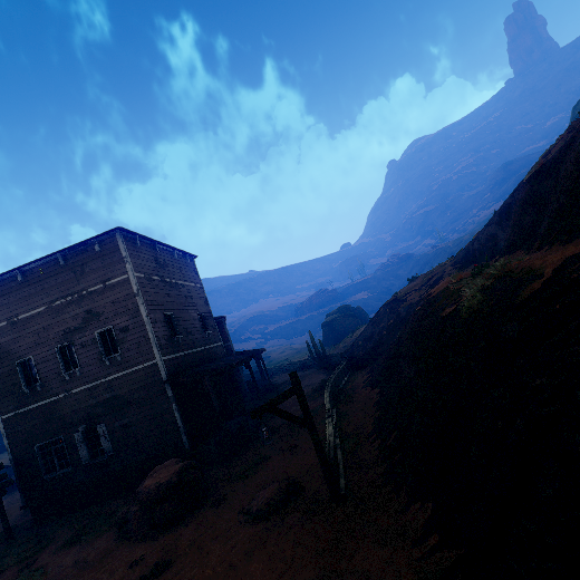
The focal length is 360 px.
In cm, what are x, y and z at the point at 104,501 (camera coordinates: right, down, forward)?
(-801, 920, 1585)

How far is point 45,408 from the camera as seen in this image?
54.3 ft

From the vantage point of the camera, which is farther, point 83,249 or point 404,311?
point 404,311

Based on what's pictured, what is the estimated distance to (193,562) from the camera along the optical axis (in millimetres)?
8152

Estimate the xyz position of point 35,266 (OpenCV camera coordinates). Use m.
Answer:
(-11.56, -1.06, 17.05)

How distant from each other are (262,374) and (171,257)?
47.1ft

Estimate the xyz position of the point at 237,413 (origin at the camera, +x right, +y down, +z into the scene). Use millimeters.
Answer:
(-2869, 6824, 19755)

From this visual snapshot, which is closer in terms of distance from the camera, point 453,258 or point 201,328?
point 201,328

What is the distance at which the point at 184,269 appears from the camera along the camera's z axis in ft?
73.1

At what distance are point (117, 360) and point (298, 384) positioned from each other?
1111 cm

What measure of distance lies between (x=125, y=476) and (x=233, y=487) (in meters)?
7.04

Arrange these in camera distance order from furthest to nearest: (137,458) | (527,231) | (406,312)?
1. (406,312)
2. (137,458)
3. (527,231)

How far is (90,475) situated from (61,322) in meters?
6.85

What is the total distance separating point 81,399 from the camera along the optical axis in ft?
53.5

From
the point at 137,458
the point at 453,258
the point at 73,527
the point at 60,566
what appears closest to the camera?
the point at 60,566

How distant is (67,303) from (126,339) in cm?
325

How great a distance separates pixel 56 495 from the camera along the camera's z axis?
1611cm

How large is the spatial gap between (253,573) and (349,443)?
4884 millimetres

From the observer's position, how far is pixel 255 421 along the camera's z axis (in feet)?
61.7

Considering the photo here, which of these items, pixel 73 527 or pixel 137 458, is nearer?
pixel 73 527

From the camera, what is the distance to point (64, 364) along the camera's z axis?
16.6m

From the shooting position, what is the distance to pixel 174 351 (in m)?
17.4

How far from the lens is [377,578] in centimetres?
533
